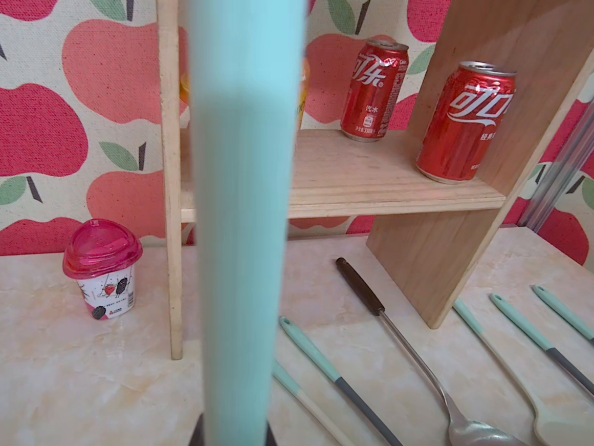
[INFO] the spot at <155, 418> depth (from camera): 35 cm
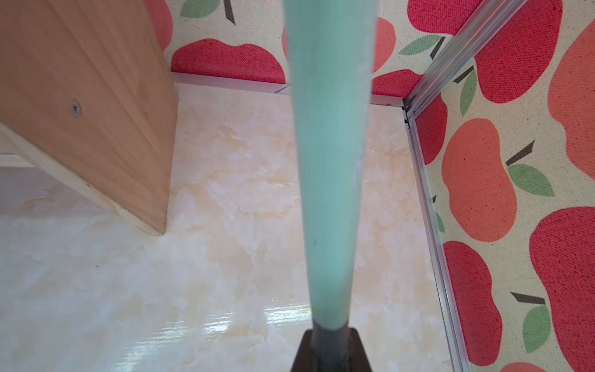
[INFO] the spot at <38, 232> depth (from camera): 34 cm
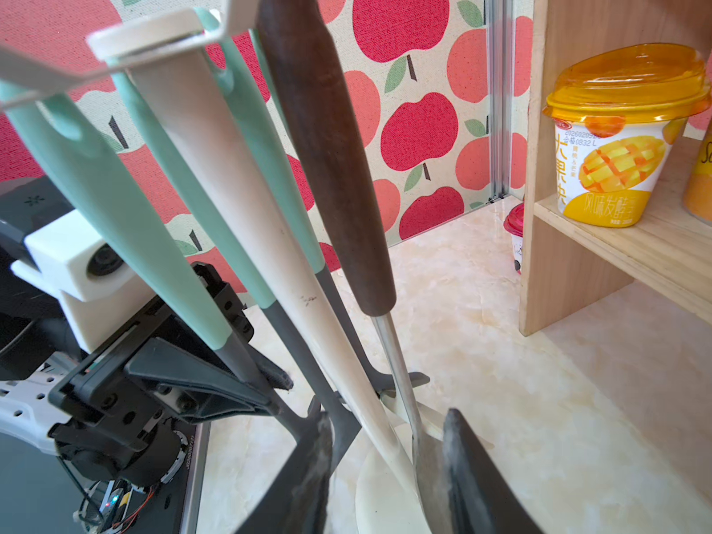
[INFO] the dark wooden-handled spatula at <325, 161> depth (from camera): 9 cm
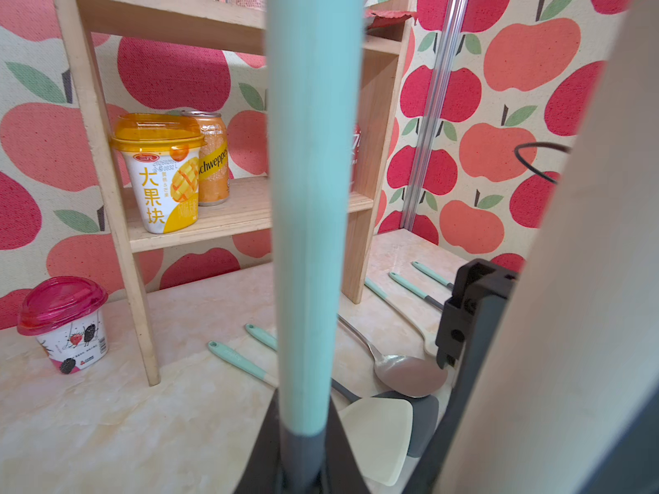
[INFO] the spot at <46, 149> depth (from camera): 39 cm
